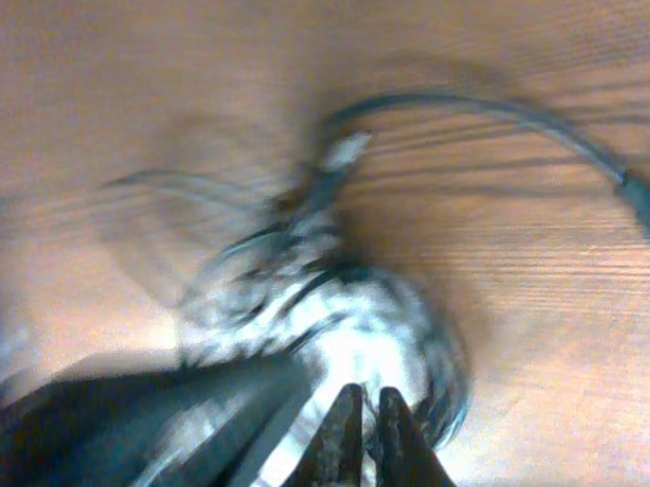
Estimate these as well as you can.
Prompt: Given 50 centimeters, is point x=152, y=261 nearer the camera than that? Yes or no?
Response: Yes.

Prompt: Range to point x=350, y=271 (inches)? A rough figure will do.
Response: 7 inches from the camera.

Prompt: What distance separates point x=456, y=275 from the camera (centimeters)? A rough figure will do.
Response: I'd say 17 centimeters.

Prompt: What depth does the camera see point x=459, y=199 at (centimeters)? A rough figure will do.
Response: Roughly 16 centimeters.

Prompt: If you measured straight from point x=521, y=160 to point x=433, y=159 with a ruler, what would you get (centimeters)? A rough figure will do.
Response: Somewhere around 3 centimeters.

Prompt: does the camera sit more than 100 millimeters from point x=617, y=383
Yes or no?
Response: Yes.

